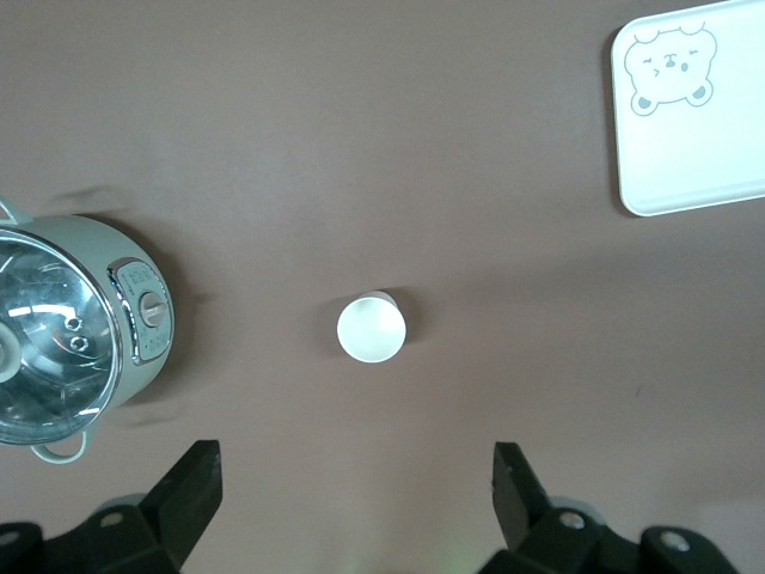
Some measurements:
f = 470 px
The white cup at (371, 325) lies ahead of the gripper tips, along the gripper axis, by 14.1 in.
